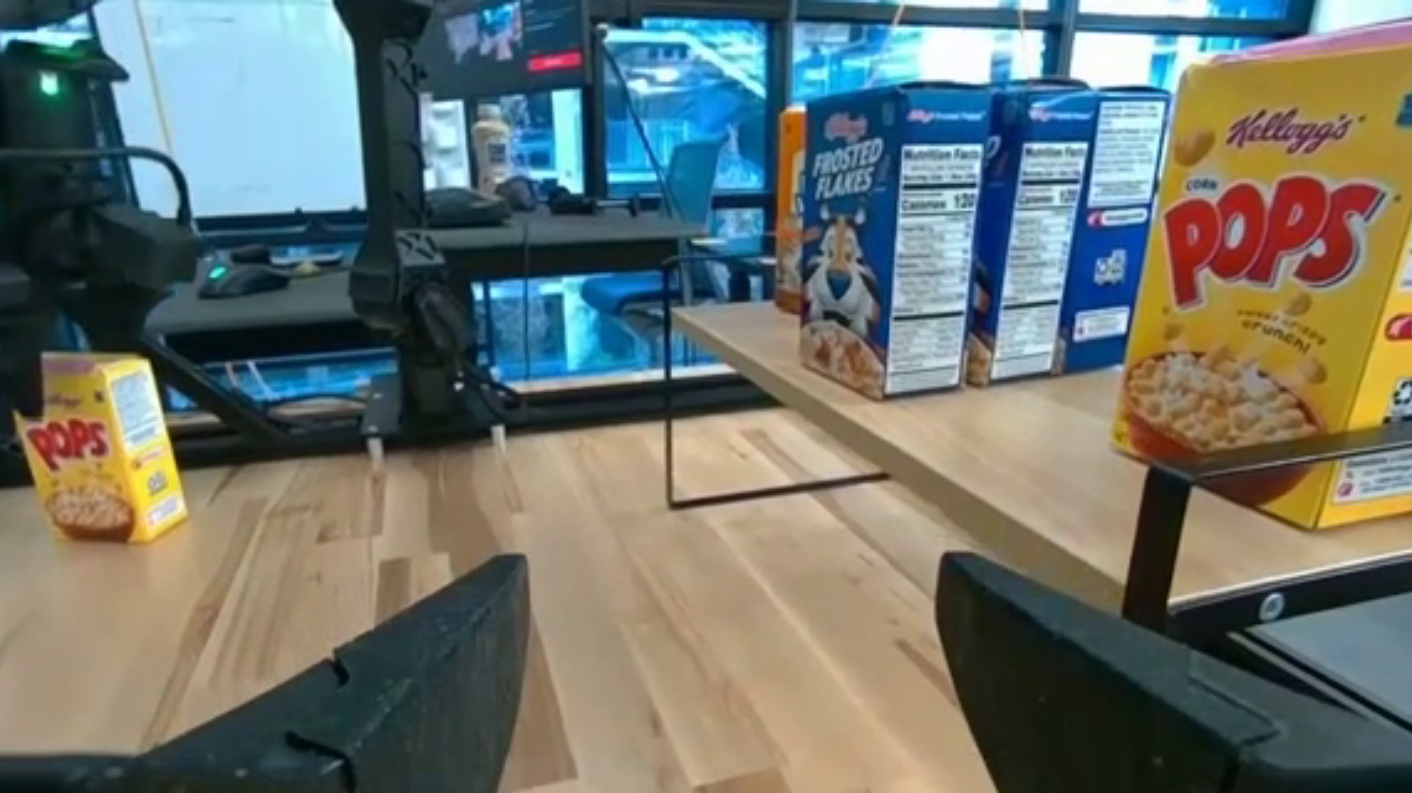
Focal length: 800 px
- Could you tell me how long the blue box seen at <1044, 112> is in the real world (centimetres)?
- Best guess, 11.9 cm.
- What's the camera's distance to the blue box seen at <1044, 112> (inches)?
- Estimated at 12.4 in.
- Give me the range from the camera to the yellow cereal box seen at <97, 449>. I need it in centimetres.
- The camera is 52.2 cm from the yellow cereal box seen at <97, 449>.
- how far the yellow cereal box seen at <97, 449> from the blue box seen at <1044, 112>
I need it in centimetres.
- approx 57.8 cm
